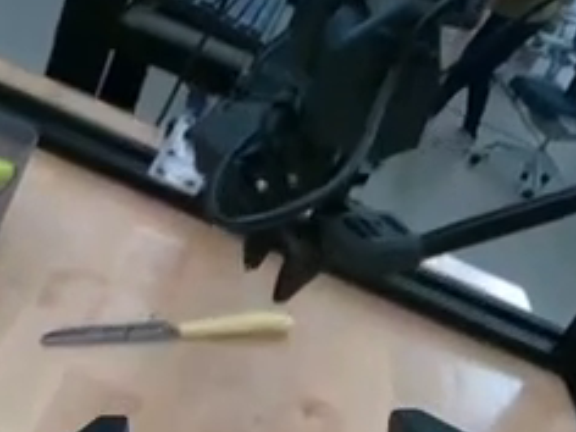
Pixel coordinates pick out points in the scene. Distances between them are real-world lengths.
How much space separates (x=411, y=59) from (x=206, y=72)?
64.7 centimetres

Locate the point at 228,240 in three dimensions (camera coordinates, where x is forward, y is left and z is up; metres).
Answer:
(0.715, 0.056, -0.023)

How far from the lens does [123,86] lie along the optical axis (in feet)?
3.450

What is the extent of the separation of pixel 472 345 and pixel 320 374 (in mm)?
207

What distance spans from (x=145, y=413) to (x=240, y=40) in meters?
0.643

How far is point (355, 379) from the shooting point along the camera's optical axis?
60.3 centimetres

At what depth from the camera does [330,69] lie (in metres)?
0.396

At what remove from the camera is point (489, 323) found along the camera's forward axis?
760mm

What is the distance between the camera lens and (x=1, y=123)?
1.804ft

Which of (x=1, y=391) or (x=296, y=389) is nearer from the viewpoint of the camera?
(x=1, y=391)

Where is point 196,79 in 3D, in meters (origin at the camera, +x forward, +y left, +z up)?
(1.011, 0.118, 0.170)

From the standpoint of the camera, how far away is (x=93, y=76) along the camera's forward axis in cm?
105.4

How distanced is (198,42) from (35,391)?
651 millimetres

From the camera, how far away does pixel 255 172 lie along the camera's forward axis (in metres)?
0.436

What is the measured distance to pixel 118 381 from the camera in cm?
48.0

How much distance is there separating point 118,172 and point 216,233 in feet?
0.349

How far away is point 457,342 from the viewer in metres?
0.734

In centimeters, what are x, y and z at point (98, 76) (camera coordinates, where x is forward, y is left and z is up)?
(105.3, 25.4, 18.4)
